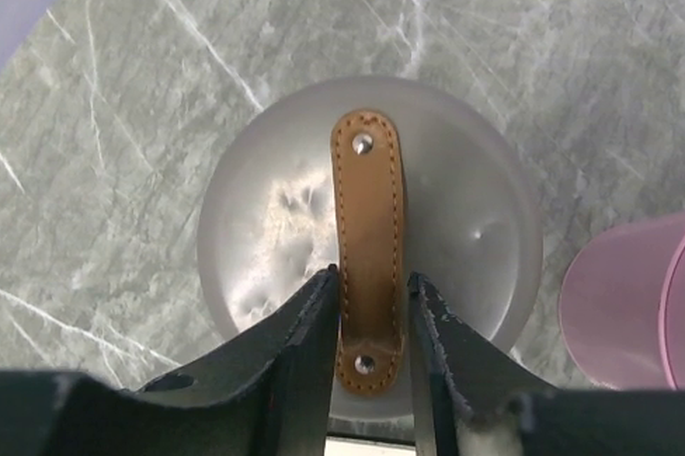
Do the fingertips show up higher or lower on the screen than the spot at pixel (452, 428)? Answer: Higher.
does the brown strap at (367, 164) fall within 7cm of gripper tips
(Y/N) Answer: Y.
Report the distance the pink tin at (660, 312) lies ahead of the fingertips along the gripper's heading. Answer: About 1.2cm.
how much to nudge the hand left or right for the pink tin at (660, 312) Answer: 9.5cm to the right.
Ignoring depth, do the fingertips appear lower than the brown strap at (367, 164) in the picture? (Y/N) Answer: Y.
